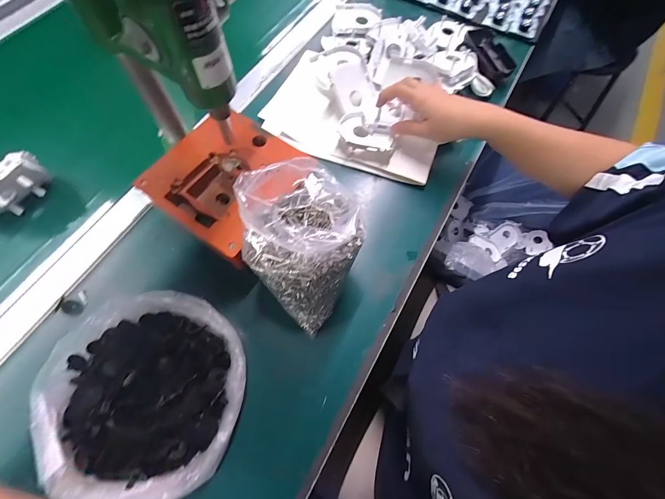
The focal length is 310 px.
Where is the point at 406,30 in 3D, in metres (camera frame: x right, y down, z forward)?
(0.111, -0.328, 0.468)

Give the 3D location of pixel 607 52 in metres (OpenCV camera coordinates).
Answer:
(0.746, -0.533, 0.847)

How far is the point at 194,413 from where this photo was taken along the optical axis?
309 mm

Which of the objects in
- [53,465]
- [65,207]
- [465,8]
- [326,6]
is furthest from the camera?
[326,6]

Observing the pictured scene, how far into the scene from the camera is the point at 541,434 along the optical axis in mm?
168

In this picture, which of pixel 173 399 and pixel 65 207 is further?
pixel 65 207

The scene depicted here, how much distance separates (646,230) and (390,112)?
1.121 ft

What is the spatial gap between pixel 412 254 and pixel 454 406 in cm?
21.2

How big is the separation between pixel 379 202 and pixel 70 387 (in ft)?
1.317

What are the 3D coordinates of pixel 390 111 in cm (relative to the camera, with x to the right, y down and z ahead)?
(8.6, -20.6, 46.6)

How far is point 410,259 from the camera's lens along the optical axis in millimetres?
397

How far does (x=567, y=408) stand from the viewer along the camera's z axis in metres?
0.168

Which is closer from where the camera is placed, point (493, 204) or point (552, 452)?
point (552, 452)

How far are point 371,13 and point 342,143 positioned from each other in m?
0.277

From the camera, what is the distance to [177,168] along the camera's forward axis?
0.380m

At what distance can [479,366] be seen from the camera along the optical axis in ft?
0.759

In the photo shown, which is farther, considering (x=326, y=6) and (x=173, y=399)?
(x=326, y=6)

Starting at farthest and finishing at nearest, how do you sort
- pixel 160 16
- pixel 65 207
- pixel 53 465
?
1. pixel 65 207
2. pixel 53 465
3. pixel 160 16

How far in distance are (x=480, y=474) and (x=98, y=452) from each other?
32.1 centimetres

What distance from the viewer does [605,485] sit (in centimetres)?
12.8

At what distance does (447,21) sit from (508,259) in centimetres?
50.3

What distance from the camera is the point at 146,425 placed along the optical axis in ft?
0.976

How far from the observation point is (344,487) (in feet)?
1.550
